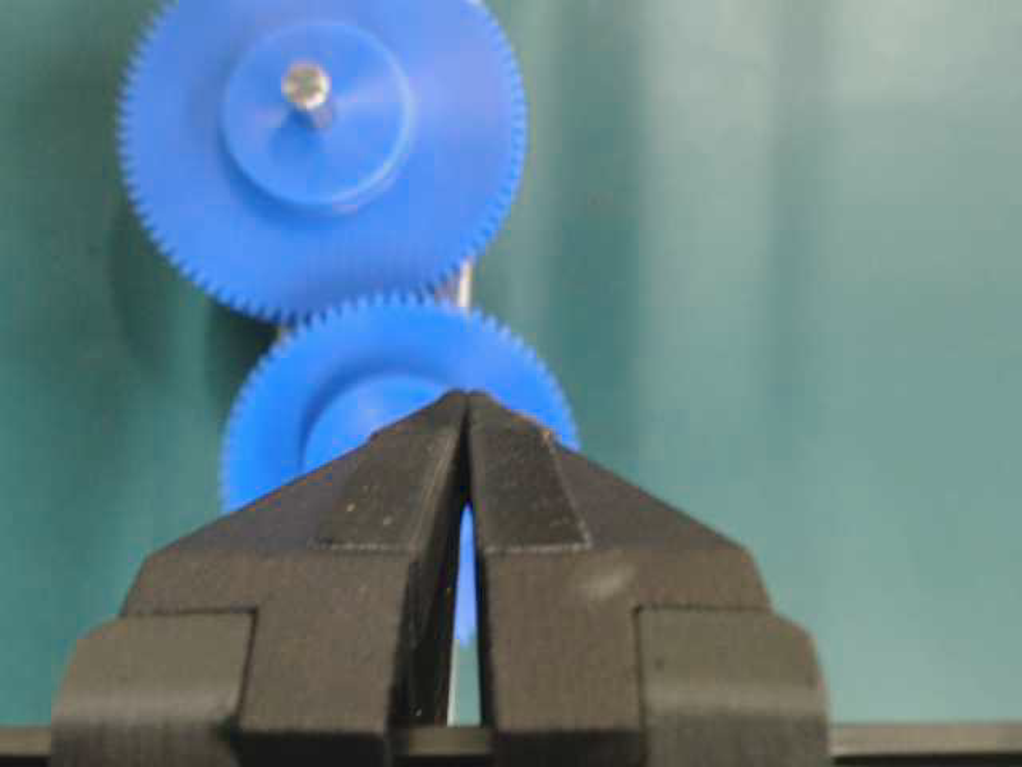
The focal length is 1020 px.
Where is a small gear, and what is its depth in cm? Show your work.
Location: (324, 151)
Endpoints: (122, 162), (522, 162)
Size in the image = 522 − 122 = 400 px
Actual size ≈ 11.6 cm
Depth = focal length × actual size / size in the image = 1020 × 11.6 / 400 = 29.6 cm
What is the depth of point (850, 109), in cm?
34.5
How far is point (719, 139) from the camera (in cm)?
34.4
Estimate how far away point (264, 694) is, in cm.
7.9
